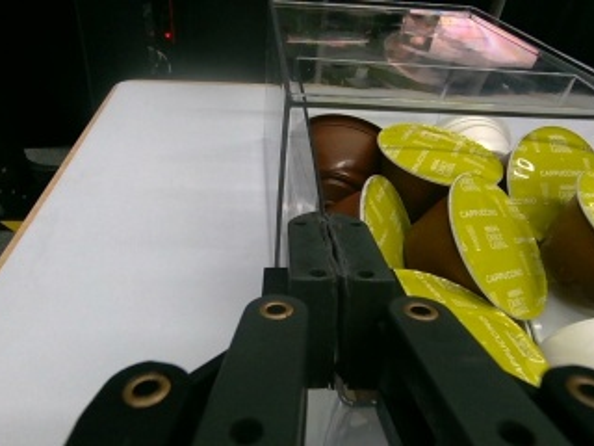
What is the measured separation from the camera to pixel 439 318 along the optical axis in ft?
0.231

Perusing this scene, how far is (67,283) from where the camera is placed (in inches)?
10.34

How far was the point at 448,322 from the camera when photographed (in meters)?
0.069

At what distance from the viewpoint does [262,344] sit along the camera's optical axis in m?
0.062

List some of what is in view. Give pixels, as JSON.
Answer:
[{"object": "capsules", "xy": [485, 242]}]

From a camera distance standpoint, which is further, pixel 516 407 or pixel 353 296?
pixel 353 296

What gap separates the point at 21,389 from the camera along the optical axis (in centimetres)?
20.3

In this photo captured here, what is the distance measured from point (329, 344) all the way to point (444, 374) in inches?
1.03

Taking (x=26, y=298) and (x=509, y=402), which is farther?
(x=26, y=298)

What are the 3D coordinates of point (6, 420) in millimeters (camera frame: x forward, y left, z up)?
(190, 142, -96)

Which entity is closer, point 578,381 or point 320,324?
point 578,381

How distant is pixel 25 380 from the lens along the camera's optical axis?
208mm

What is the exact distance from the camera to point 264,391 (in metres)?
0.053

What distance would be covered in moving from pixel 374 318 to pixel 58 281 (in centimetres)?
25.4

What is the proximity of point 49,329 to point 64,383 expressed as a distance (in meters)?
0.040

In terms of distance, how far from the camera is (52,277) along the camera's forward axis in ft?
0.865

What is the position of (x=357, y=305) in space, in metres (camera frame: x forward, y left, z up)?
(0.077, -0.011, -0.016)

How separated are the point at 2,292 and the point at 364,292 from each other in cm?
26.3
